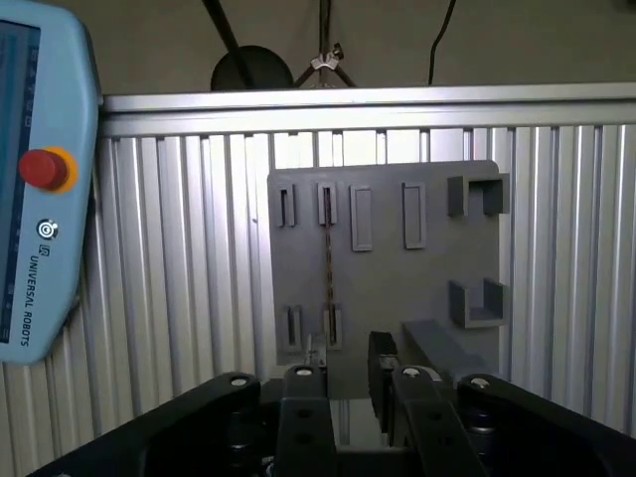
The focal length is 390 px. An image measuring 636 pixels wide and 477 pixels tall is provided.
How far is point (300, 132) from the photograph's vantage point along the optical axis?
1.154ft

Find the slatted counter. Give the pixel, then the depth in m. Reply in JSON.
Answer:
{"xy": [179, 297], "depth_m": 0.364}

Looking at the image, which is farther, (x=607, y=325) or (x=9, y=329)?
(x=607, y=325)

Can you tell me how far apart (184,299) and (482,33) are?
1.140m

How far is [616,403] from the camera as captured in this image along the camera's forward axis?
37.7cm

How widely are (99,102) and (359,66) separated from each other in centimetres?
91.7

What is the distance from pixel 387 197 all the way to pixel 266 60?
35.56 inches

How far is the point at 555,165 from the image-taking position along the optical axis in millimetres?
359

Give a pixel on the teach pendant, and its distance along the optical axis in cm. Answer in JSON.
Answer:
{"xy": [40, 230], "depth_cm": 31.7}

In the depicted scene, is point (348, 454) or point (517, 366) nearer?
point (348, 454)

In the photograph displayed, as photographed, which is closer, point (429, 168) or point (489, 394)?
point (489, 394)

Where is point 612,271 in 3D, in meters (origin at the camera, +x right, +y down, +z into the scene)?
(0.277, 0.027, 0.366)

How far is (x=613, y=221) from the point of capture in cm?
36.2

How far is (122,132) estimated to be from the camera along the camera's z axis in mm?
349

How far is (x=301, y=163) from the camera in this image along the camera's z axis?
354 millimetres

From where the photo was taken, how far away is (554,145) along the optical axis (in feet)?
1.177

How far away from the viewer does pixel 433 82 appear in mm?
1112

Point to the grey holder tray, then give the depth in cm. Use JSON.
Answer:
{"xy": [397, 288], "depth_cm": 35.8}

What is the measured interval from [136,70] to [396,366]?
1228 mm

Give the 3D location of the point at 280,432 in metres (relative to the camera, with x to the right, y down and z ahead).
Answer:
(-0.008, 0.041, 0.084)
